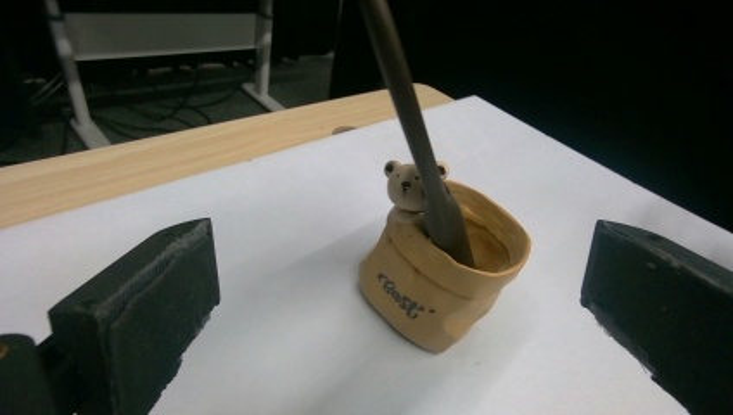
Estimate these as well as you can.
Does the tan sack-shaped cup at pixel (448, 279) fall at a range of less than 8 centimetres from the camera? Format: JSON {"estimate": false}
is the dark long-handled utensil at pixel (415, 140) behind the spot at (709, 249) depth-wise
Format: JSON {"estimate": false}
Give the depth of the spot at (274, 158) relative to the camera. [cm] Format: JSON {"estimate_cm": 34.5}
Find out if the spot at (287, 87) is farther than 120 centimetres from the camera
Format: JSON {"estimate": true}
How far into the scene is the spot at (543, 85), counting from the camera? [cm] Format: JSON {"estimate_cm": 119.2}
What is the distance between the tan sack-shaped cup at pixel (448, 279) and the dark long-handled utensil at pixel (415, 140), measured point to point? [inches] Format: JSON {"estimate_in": 3.5}
